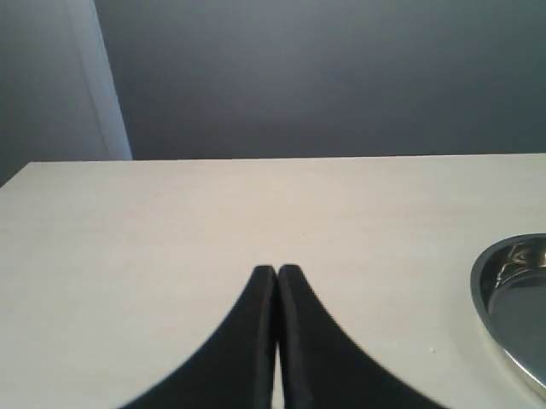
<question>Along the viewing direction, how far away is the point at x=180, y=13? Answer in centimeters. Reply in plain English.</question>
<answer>Along the camera's viewing axis, the point at x=180, y=13 is 85.3 cm out.</answer>
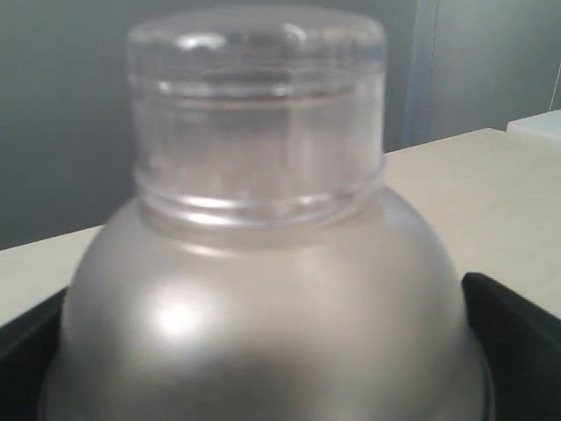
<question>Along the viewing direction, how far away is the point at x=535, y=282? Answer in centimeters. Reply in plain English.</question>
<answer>Along the camera's viewing axis, the point at x=535, y=282 is 37.4 cm out.</answer>
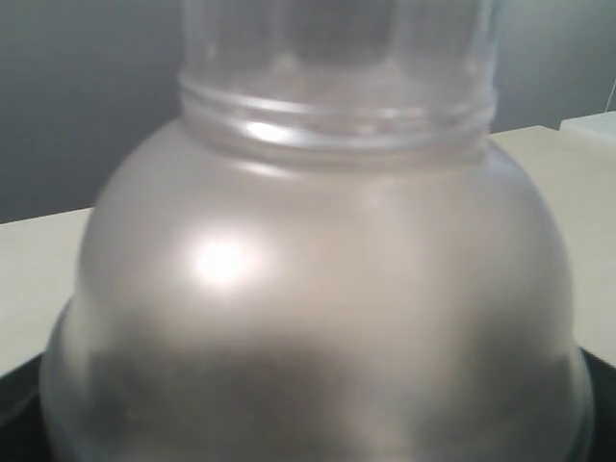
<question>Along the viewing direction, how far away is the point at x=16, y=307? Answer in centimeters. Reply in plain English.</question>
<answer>Along the camera's viewing axis, the point at x=16, y=307 is 34.9 cm out.</answer>
